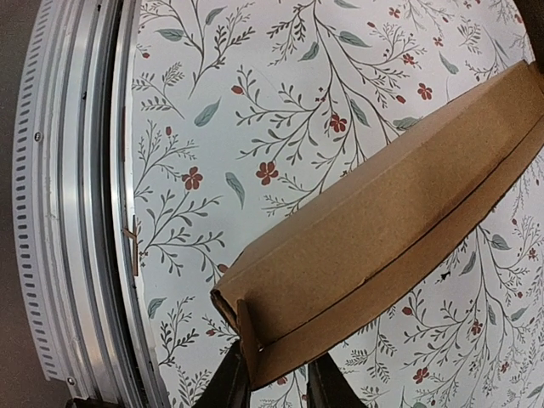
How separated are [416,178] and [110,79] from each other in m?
0.307

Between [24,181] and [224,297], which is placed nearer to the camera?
[224,297]

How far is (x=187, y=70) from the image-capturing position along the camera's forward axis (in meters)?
0.240

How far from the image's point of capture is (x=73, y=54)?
0.799 feet

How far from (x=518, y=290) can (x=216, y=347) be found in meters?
0.323

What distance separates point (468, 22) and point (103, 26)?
416 millimetres

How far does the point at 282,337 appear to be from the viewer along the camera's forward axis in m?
0.096

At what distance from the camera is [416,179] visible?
0.100 metres

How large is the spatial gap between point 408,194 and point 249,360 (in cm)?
8.0

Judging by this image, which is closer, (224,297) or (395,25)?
(224,297)

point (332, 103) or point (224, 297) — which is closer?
point (224, 297)

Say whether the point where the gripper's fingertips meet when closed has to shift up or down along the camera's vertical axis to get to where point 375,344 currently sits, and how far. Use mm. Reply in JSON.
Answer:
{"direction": "down", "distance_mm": 77}

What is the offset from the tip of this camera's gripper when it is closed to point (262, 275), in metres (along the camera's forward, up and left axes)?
(0.005, 0.027, 0.005)

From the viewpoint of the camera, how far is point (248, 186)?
237mm

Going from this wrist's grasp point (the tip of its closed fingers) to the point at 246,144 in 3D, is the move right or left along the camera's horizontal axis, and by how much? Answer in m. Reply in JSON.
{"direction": "left", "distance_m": 0.023}

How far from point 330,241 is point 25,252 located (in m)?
0.329

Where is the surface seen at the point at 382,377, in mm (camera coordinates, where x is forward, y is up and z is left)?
(231, -169, -106)

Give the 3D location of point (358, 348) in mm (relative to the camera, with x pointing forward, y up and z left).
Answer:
(232, -133, -77)

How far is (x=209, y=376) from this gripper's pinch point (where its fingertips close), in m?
0.190

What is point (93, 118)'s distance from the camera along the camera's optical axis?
9.62 inches

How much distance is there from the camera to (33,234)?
238 millimetres

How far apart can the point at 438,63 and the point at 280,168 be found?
0.638 feet

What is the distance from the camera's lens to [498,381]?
22.7 cm

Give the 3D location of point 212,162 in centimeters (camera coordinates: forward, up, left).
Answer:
(23.8, 3.3, 5.1)

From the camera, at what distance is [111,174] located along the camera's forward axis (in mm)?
259
